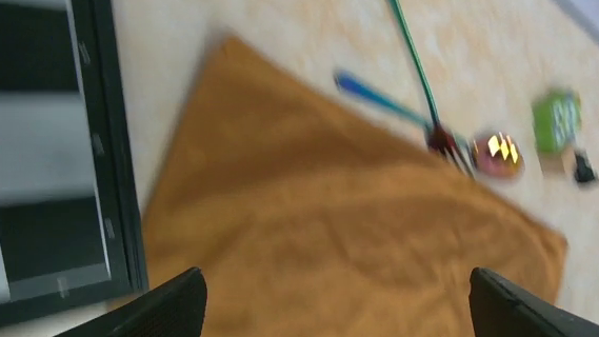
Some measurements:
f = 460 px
How far is the black-and-white chessboard at (0, 234) from the end of the gripper fingers?
A: 28 cm
B: 13 cm
C: 131 cm
D: 60 cm
Answer:
B: 13 cm
